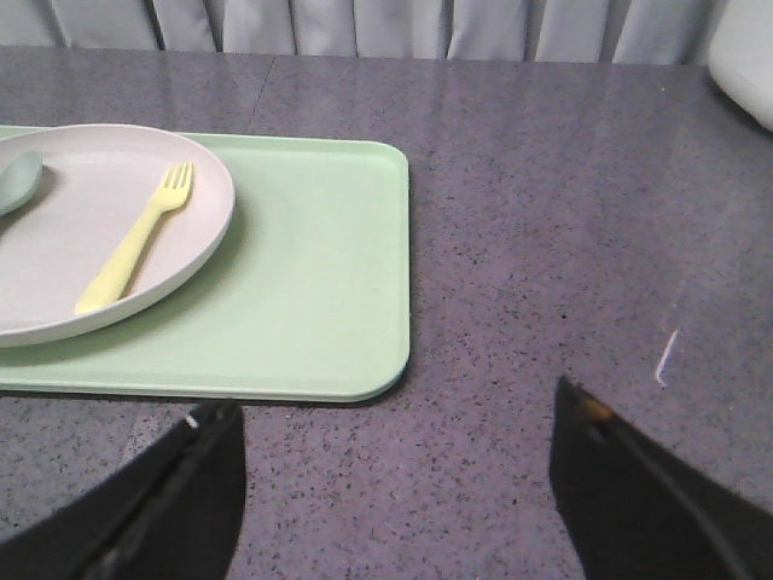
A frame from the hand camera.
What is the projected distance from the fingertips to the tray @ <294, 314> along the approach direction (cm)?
I'd say 22.4 cm.
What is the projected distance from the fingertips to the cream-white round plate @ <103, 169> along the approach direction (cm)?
I'd say 36.4 cm.
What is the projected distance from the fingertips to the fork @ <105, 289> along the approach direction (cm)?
I'd say 22.7 cm.
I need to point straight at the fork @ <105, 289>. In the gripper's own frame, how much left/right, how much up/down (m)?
It's 0.167 m left and 0.060 m down.
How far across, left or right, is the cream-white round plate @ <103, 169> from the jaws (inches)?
I'd say 8.7 in left.
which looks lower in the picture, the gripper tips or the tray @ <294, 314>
The gripper tips are lower in the picture.
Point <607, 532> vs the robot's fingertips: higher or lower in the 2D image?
Point <607, 532> is lower in the 2D image.
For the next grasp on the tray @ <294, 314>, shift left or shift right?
Left, that's it.
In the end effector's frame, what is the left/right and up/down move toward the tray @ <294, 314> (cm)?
It's 5.7 cm left and 7.4 cm down.
